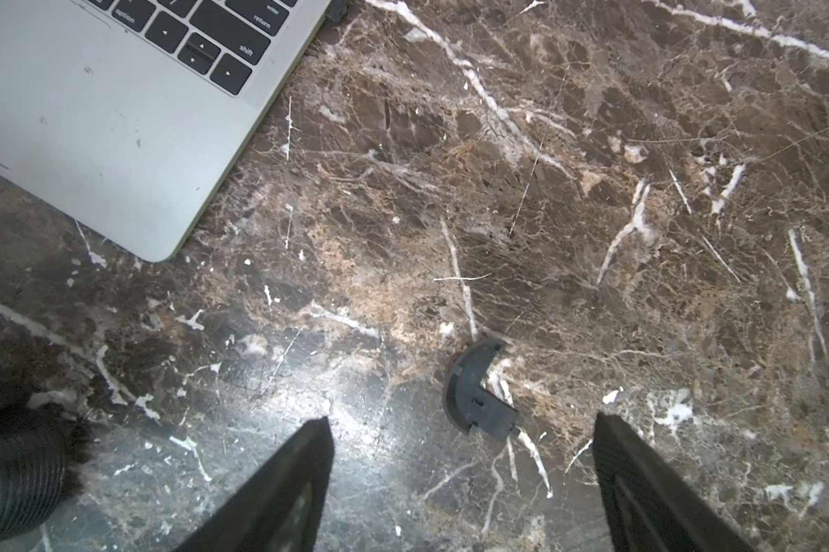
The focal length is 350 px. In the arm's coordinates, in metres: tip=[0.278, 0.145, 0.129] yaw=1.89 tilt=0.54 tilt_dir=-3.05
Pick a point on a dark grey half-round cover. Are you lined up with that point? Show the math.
Dark grey half-round cover: at (478, 394)
Where the gripper would land: (438, 341)
Error right in the picture ≈ 0.024 m
Error up in the picture ≈ -0.028 m
Picture right, in the arm's axes = (cos(yaw), sin(yaw)) = (cos(1.89), sin(1.89)) = (-0.314, 0.949)
Picture up, in the arm's axes = (-sin(yaw), cos(yaw)) = (-0.949, -0.314)
Move = error right × picture right + error up × picture up = 0.024 × (-0.314, 0.949) + (-0.028) × (-0.949, -0.314) = (0.019, 0.032) m
Target = tip + move = (0.278, 0.145) + (0.019, 0.032) = (0.297, 0.177) m
Length of the move = √(0.019² + 0.032²) = 0.037 m
Lined up (within 0.02 m)? 0.037 ≥ 0.02, so no
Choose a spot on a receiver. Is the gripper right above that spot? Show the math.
Receiver: at (337, 11)
Where the gripper would land: (438, 341)
Error right in the picture ≈ -0.060 m
Error up in the picture ≈ 0.176 m
Picture right, in the arm's axes = (cos(yaw), sin(yaw)) = (cos(1.89), sin(1.89)) = (-0.314, 0.949)
Picture up, in the arm's axes = (-sin(yaw), cos(yaw)) = (-0.949, -0.314)
Move = error right × picture right + error up × picture up = -0.060 × (-0.314, 0.949) + 0.176 × (-0.949, -0.314) = (-0.148, -0.112) m
Target = tip + move = (0.278, 0.145) + (-0.148, -0.112) = (0.130, 0.033) m
Length of the move = √((-0.148)² + (-0.112)²) = 0.186 m
Lined up (within 0.02 m)? 0.186 ≥ 0.02, so no
